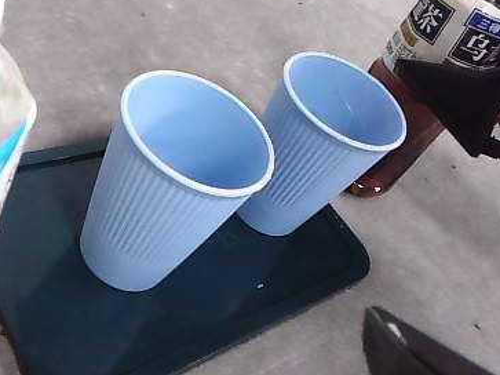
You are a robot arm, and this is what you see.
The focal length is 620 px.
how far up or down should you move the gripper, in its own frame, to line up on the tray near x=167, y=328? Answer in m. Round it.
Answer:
Down 0.13 meters
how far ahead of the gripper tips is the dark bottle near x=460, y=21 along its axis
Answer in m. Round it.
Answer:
0.29 meters
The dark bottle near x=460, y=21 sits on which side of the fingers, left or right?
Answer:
Right
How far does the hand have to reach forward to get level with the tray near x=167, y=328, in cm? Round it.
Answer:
20 centimeters
